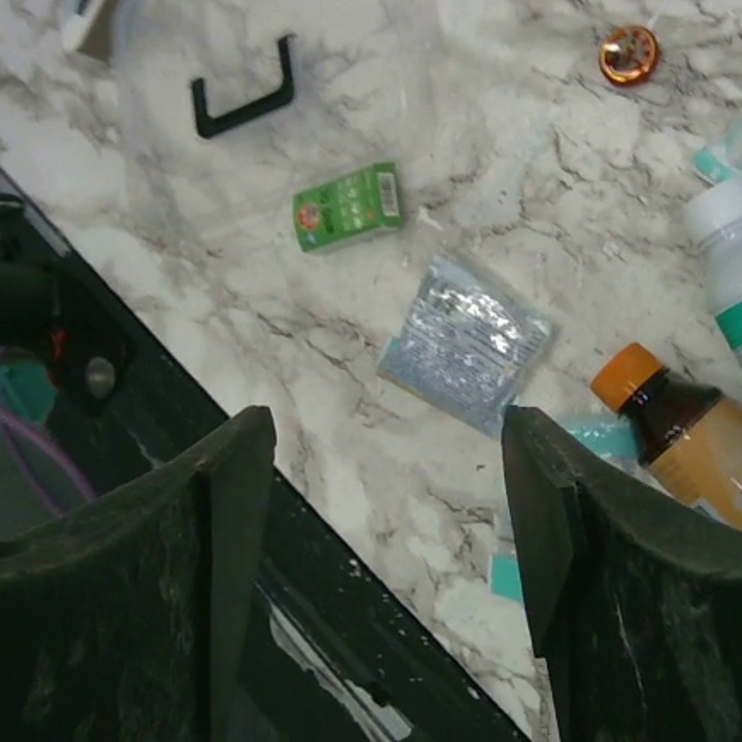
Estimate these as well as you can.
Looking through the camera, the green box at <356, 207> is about 35.0 cm away.
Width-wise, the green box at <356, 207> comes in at 3.4 cm.
